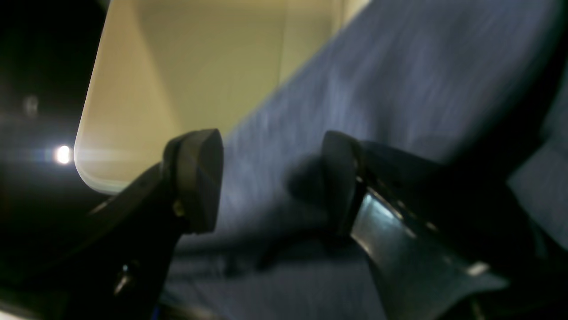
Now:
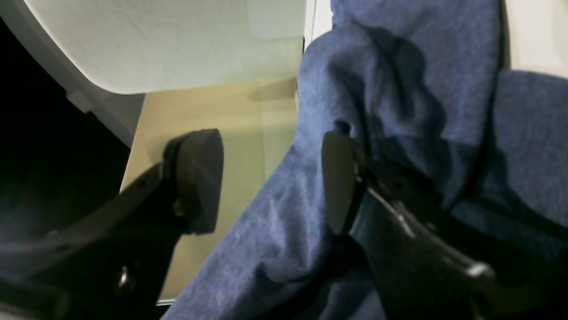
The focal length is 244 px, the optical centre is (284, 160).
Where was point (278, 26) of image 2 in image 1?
out of view
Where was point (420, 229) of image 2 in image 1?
on the gripper
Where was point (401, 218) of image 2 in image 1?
on the gripper
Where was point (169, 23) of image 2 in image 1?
out of view
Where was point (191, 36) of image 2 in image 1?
out of view
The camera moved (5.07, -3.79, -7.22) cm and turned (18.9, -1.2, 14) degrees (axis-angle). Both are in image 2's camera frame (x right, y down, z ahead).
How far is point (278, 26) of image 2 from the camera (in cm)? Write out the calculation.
In image 1: out of view, so can't triangulate
Estimated depth ≈ 41.8 cm
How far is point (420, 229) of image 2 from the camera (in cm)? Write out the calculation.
In image 1: it moves with the camera, so can't triangulate
Estimated depth ≈ 5.8 cm
